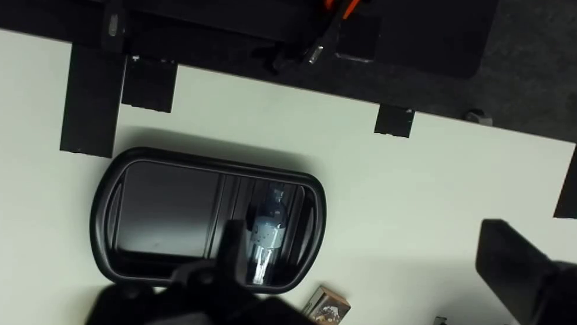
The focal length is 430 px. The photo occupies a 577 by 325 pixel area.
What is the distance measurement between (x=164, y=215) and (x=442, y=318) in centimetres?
44.1

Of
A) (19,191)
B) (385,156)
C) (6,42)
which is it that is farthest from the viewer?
(385,156)

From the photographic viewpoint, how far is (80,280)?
46.7 cm

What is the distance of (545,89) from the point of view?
4.524ft

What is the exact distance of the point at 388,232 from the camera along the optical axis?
570 millimetres

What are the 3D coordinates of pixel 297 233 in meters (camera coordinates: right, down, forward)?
(0.010, 0.082, 0.496)

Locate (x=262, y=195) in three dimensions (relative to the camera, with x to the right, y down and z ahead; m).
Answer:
(-0.029, 0.037, 0.486)

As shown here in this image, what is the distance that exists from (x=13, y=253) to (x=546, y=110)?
1.49m

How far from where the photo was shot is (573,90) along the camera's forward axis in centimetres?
140.8

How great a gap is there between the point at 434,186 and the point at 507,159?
0.371 ft

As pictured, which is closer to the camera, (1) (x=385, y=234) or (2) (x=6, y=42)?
(2) (x=6, y=42)

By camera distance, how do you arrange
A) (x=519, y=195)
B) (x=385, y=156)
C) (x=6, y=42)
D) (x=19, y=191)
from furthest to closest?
1. (x=519, y=195)
2. (x=385, y=156)
3. (x=19, y=191)
4. (x=6, y=42)

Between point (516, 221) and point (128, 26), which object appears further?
point (516, 221)

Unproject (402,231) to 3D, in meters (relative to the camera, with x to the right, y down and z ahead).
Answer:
(0.152, 0.092, 0.575)

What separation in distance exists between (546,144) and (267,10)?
0.43 meters

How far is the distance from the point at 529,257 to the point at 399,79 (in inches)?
45.29

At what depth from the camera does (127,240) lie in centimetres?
46.2

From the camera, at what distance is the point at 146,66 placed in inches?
16.92

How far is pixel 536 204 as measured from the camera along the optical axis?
0.63 meters

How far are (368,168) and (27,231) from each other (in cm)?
38.7

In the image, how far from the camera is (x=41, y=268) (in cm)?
45.1

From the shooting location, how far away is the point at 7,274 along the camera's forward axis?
17.42 inches

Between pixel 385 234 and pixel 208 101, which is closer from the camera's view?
pixel 208 101
